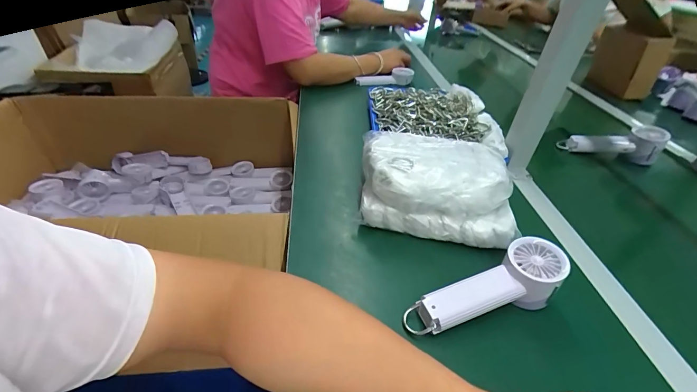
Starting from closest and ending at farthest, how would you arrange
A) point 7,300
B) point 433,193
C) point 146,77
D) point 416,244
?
point 7,300, point 433,193, point 416,244, point 146,77

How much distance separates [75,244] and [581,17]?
0.635 m

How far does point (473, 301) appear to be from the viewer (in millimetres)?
361

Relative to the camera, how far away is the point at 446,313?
355mm

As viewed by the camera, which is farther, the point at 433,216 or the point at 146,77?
the point at 146,77

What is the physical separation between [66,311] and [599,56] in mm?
1399

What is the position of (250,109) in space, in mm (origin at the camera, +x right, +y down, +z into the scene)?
(-257, -226, 864)

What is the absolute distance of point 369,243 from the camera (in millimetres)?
487

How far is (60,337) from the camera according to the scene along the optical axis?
214mm

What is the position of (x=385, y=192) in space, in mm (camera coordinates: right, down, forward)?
(49, -5, 443)

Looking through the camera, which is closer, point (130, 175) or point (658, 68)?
point (130, 175)

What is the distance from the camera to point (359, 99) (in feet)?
2.761

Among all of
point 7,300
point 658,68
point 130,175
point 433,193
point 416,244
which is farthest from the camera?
point 658,68

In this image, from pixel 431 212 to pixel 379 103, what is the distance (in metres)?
0.384

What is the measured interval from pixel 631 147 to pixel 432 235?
0.546m

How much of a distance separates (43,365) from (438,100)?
2.351ft

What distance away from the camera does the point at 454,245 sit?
1.543ft

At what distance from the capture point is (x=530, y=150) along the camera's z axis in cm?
60.6

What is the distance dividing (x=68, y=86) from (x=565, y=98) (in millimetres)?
1851

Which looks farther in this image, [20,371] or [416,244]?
[416,244]

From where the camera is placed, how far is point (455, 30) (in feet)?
5.080

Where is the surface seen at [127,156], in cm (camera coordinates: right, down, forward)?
(-60.9, -11.0, 90.9)

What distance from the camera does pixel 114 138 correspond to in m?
0.928
